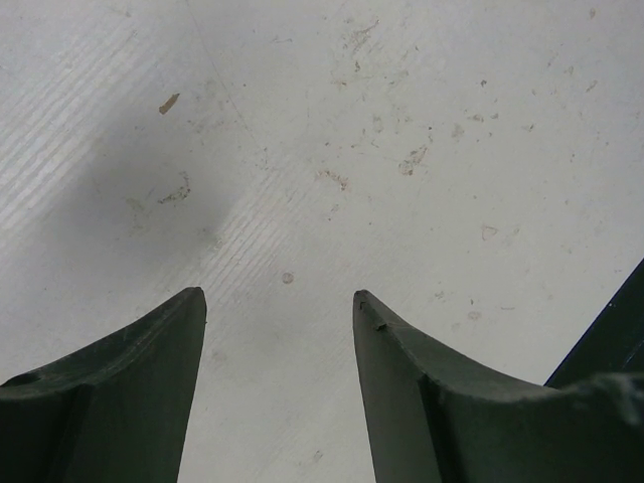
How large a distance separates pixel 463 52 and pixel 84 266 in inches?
9.37

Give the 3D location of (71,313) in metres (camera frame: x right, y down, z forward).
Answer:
(-0.122, 0.035, 0.203)

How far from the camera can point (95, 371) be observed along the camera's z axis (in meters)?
0.076

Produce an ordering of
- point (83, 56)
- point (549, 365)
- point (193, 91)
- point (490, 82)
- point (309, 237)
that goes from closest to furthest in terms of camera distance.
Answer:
point (83, 56) < point (193, 91) < point (309, 237) < point (490, 82) < point (549, 365)

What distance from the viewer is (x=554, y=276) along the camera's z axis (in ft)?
1.099

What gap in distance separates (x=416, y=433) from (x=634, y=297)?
0.396 metres

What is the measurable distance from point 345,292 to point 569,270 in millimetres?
189

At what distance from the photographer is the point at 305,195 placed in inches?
9.41

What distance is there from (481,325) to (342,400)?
0.375 ft

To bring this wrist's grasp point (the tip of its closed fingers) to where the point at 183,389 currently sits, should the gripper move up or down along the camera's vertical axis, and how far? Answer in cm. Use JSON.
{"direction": "down", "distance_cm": 2.2}

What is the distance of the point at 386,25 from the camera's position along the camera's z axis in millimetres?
236

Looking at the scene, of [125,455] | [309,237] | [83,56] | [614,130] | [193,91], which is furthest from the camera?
[614,130]

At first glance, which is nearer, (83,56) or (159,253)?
(83,56)

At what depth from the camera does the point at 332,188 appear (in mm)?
245

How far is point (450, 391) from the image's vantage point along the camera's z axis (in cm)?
6.4

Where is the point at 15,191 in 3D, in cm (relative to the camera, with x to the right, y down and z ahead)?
(-13.5, -2.2, 18.2)

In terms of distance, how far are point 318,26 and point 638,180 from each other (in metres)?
0.282

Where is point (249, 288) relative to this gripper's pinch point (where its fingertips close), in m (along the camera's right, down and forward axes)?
(-0.025, 0.007, 0.089)

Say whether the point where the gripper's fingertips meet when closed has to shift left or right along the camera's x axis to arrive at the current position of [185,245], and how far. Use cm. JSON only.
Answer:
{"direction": "left", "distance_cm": 5.4}

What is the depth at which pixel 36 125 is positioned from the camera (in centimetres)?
18.0

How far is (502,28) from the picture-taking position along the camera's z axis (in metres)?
0.267

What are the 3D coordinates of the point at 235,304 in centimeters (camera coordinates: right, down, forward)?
(-4.8, 3.5, 23.7)

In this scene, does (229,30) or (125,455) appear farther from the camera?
(229,30)

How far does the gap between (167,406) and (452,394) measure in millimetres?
72

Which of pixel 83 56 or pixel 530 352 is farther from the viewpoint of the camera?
pixel 530 352

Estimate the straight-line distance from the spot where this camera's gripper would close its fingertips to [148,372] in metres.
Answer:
0.063

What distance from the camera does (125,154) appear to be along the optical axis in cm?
19.7
